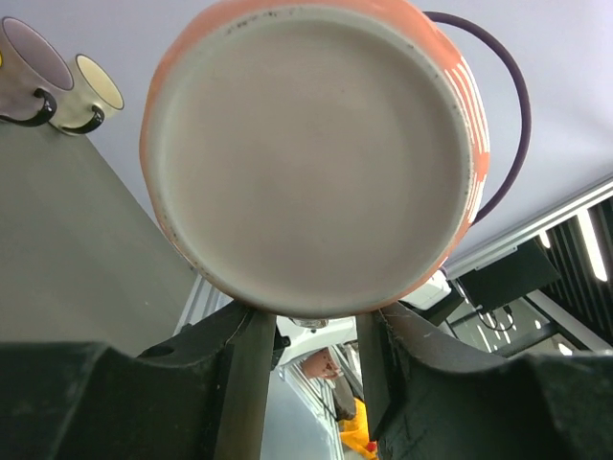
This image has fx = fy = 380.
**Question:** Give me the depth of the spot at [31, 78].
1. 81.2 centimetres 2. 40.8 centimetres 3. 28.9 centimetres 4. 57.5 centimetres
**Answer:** 2

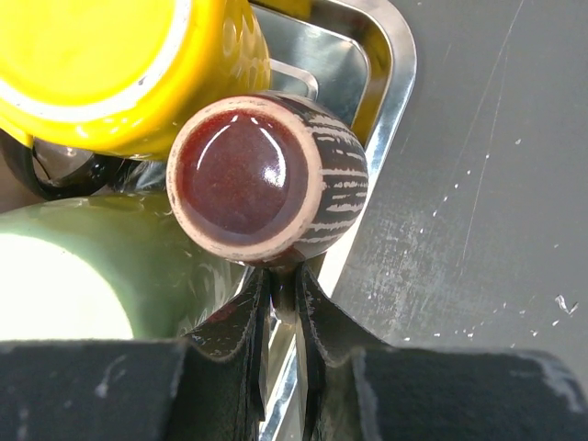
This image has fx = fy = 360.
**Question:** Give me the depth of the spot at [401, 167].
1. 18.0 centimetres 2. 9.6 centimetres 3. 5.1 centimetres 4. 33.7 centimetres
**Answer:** 1

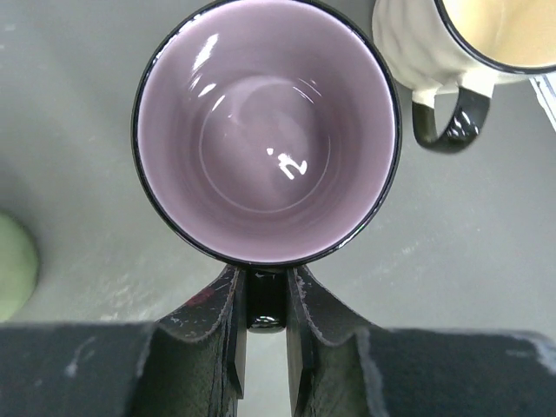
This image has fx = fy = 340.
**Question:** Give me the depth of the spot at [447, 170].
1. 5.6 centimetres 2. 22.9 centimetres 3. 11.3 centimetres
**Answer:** 2

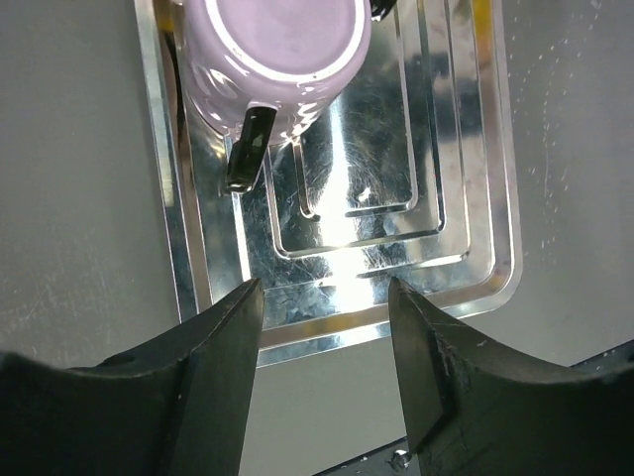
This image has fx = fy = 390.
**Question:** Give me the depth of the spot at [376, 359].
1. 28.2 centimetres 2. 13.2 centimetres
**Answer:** 1

